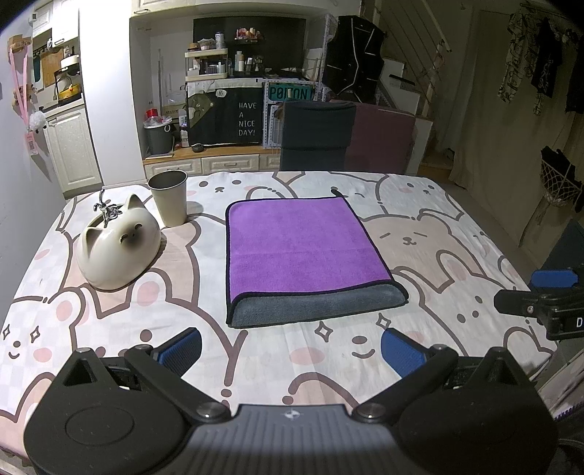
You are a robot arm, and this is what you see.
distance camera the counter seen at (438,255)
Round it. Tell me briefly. Depth: 55 cm.
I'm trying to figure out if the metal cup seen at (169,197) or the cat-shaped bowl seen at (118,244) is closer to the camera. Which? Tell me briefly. The cat-shaped bowl, by the look of it.
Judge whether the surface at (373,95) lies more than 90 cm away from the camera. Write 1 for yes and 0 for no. 1
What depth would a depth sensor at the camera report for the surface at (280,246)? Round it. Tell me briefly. It's about 52 cm away.
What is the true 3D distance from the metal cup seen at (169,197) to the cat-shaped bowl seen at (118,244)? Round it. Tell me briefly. 15 cm
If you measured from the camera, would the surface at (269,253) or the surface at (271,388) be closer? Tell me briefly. The surface at (271,388) is closer to the camera.
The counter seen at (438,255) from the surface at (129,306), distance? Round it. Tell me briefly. Straight line: 63 cm.
